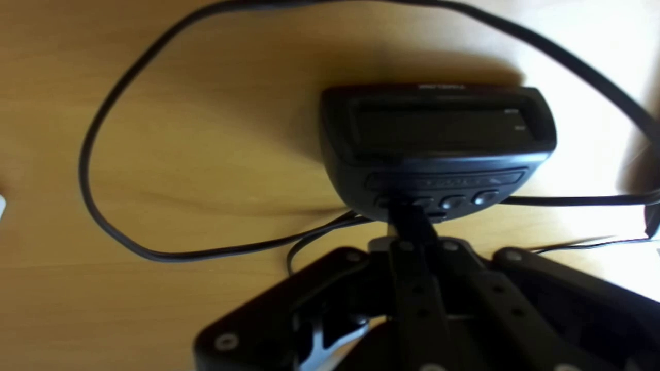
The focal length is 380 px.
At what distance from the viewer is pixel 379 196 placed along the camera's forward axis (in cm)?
15.3

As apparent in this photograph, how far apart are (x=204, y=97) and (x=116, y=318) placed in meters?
0.221

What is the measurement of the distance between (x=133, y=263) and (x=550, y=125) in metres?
0.239

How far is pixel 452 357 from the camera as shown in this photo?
72 millimetres

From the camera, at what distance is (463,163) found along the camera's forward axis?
14.2 cm

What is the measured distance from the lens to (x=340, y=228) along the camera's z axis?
238 millimetres

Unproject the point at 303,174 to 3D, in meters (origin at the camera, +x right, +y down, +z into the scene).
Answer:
(-0.015, -0.006, 0.197)

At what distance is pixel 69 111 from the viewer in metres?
0.151

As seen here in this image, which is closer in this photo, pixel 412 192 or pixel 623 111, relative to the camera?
pixel 412 192

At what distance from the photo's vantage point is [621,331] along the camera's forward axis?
0.095 meters

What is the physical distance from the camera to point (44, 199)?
0.608 feet

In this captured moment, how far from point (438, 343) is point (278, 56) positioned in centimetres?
11.5

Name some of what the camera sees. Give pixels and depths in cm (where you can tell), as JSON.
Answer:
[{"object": "digital clock", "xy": [438, 129], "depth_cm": 14.4}, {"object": "thin black cord", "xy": [85, 155]}]

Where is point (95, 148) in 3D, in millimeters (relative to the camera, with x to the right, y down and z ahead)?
(-104, -17, 166)

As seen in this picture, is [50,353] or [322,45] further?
[50,353]

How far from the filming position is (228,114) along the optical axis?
16.2cm

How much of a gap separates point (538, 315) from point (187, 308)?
0.267 metres

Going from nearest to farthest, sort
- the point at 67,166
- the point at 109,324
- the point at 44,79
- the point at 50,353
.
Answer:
the point at 44,79 < the point at 67,166 < the point at 109,324 < the point at 50,353
